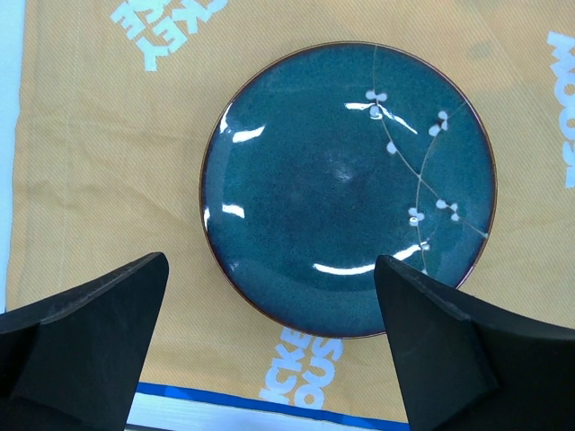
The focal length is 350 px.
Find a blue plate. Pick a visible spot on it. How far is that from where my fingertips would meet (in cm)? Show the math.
Where the fingertips would meet: at (270, 261), depth ≈ 14.9 cm
Blue plate: at (341, 180), depth ≈ 27.1 cm
Forward = object depth - fingertip depth = 27.1 - 14.9 = 12.2 cm
Right of the fingertips ≈ 5.0 cm
Down from the fingertips ≈ -4.9 cm
Total distance = √(forward² + right² + down²) = √(12.2² + 5.0² + (-4.9)²) = 14.1 cm
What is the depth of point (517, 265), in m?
0.282
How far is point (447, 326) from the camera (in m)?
0.084
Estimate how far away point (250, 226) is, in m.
0.268
